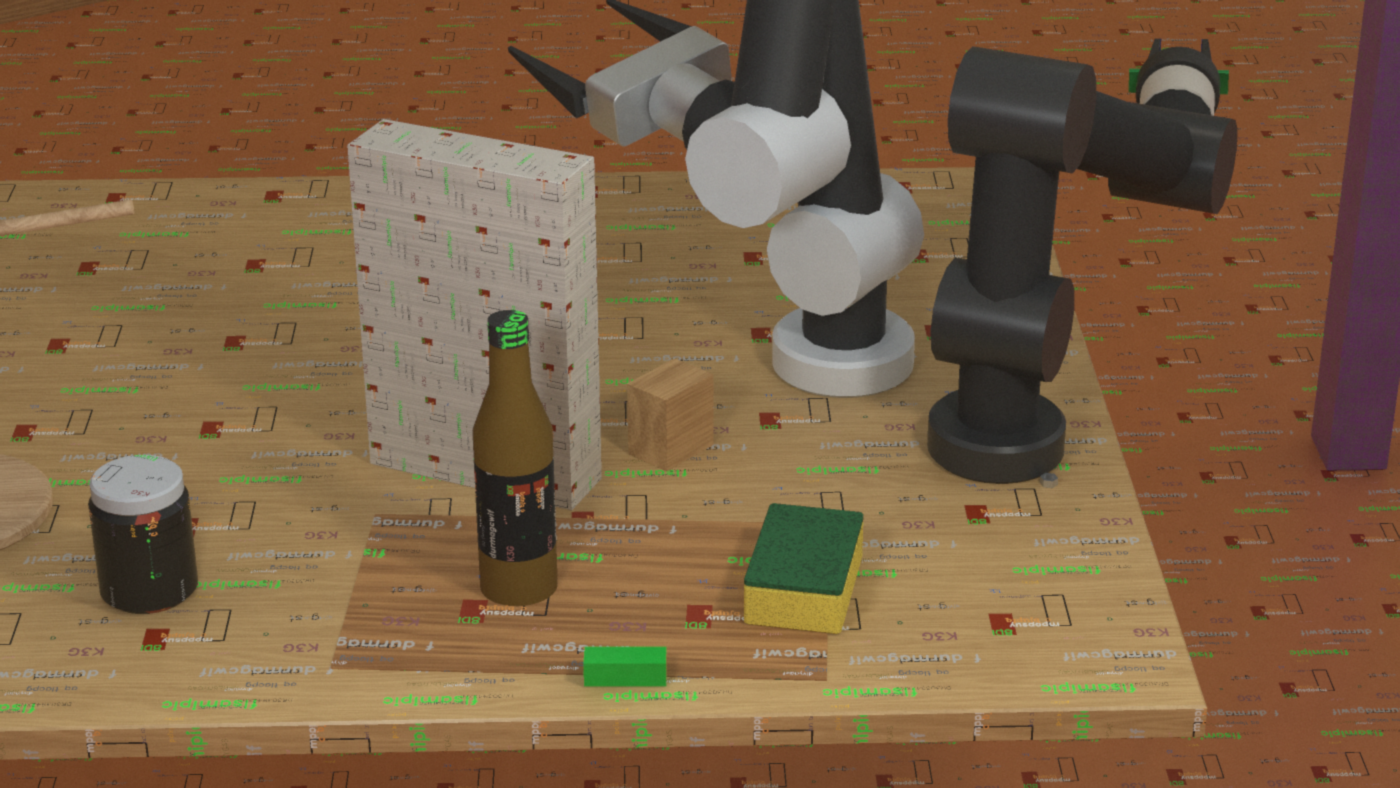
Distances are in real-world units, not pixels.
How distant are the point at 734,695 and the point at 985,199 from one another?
0.463 m

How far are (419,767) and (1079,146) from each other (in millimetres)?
1215

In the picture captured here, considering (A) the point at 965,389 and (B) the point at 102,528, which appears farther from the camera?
(A) the point at 965,389

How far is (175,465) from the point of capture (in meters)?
2.026

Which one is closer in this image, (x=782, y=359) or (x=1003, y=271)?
(x=1003, y=271)

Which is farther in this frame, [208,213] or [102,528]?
[208,213]

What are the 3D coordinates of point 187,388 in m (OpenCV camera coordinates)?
(-0.450, -0.005, 2.348)

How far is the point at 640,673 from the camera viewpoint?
194.2 centimetres

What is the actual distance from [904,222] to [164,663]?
2.453ft

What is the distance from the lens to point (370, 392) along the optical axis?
219.6cm

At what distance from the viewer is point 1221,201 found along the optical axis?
2.403 metres

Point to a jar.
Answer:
(142,534)

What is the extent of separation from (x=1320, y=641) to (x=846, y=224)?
3.909 ft

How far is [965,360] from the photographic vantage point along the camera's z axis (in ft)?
7.149

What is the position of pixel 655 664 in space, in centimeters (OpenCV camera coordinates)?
(-3.2, 19.6, 193.8)

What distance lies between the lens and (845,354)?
2.326 metres

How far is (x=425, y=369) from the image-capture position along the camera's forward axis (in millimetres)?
2161

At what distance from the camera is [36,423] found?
229.4 centimetres
